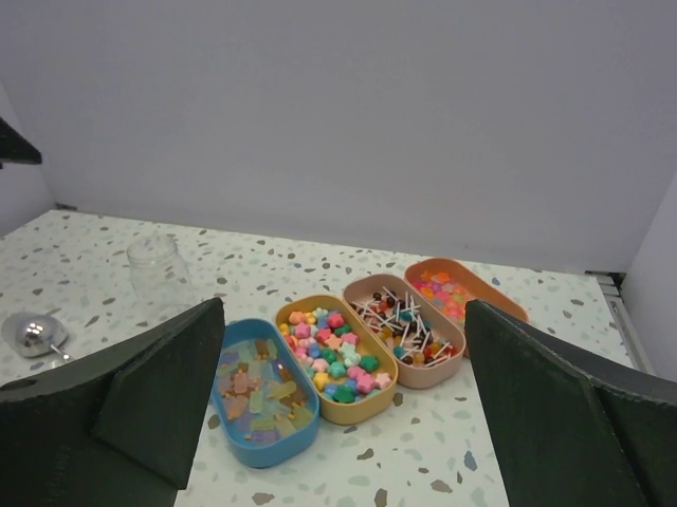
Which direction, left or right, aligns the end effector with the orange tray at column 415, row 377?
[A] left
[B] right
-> [B]
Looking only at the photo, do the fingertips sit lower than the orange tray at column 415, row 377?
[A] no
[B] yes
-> [A]
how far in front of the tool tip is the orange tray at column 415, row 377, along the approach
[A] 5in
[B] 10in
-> [A]
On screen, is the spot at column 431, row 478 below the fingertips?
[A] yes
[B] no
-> [A]
